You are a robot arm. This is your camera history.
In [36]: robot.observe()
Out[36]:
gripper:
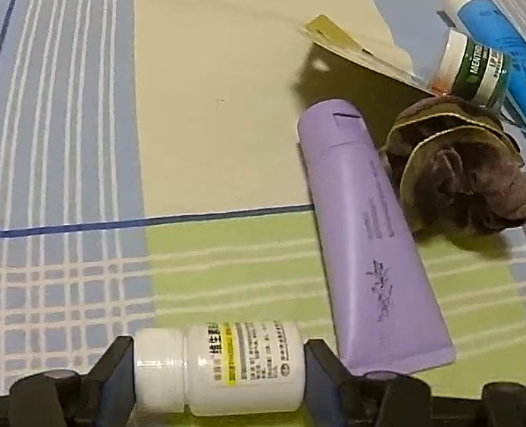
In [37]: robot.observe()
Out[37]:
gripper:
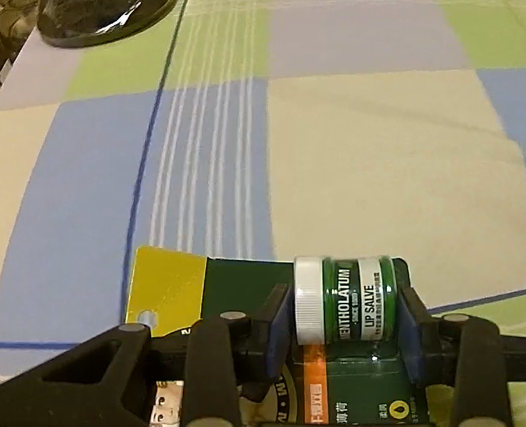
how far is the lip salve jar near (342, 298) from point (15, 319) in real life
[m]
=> 0.161 metres
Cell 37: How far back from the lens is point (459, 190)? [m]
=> 0.224 metres
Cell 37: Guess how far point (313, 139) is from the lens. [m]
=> 0.253 metres
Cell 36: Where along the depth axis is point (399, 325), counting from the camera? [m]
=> 0.187 metres
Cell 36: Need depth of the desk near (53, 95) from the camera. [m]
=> 0.242 metres
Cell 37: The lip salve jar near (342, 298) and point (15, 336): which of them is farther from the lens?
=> point (15, 336)
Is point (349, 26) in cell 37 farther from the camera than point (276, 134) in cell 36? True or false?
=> true
